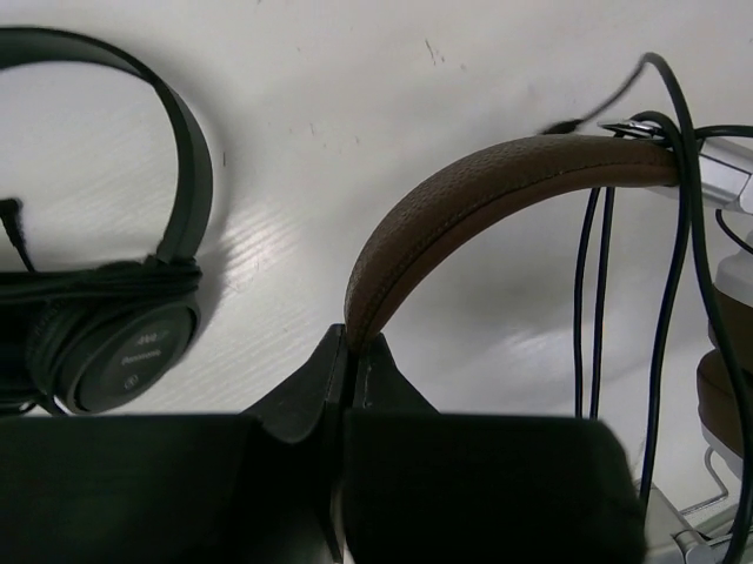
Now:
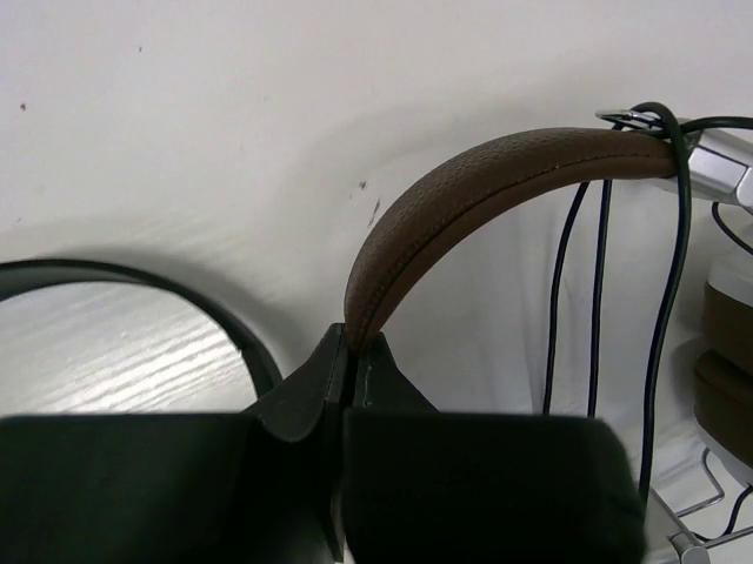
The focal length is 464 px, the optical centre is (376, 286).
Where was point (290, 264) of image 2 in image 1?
[201, 41]
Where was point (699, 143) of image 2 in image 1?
moved
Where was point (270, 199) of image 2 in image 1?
out of view
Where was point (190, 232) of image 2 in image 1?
[116, 17]
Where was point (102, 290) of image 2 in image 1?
[55, 70]
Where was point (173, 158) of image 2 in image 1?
out of view
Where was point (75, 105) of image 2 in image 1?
out of view
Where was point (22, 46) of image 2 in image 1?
out of view
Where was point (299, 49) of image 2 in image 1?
out of view
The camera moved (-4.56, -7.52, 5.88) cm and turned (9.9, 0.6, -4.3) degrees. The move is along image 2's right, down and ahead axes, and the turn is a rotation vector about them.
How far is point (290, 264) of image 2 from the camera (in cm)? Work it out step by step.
Same point in image 1: (201, 41)
Lens distortion: small
With the camera's turn undone = (201, 41) rotated by (-9.9, -0.6, 4.3) degrees = (223, 124)
Parallax in y = 124 - 264 = -140 px
Pixels from centre = 124 - 286 = -162 px
Depth = (focal length * move down - pixels from centre * move ahead) / parallax = (464 * (-7.52) - (-162) * 5.88) / (-140) = (-3489.28 - (-952.56)) / (-140) = -2536.72 / (-140) = 18.1 cm
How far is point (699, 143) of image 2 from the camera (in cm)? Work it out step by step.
Same point in image 1: it moved, so can't triangulate
Depth ≈ 10.6 cm
